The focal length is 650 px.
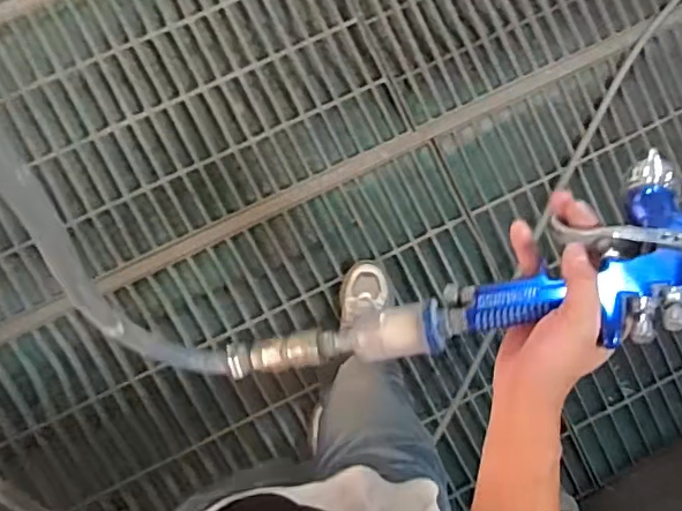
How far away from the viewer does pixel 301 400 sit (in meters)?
1.41

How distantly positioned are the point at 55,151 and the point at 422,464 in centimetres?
110.4

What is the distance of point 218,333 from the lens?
142.9 cm

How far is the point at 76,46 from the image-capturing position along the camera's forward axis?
1.46 meters

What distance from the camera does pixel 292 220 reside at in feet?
4.66

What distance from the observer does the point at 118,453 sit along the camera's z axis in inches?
56.94

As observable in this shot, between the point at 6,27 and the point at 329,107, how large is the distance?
62.8 cm

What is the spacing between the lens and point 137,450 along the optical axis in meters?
1.45

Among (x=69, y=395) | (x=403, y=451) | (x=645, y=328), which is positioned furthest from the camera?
(x=69, y=395)

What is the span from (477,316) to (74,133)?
1236mm

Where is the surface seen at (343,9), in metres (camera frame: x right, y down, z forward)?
(0.021, -0.514, 1.415)

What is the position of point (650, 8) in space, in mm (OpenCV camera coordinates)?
(666, -533, 1303)

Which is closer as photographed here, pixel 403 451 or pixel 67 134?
pixel 403 451

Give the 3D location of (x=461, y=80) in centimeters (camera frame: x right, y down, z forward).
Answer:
(26.6, -37.4, 137.7)

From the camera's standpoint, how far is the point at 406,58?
1.40 meters

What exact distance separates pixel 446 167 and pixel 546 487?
1.03m

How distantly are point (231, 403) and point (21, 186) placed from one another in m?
0.60

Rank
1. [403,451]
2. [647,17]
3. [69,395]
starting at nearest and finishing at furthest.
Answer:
[403,451] < [647,17] < [69,395]

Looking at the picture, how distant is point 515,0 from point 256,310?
2.825 feet

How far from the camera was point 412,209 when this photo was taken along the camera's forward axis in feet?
4.55

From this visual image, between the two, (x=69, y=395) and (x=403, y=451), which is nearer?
(x=403, y=451)

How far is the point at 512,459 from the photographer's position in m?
0.41
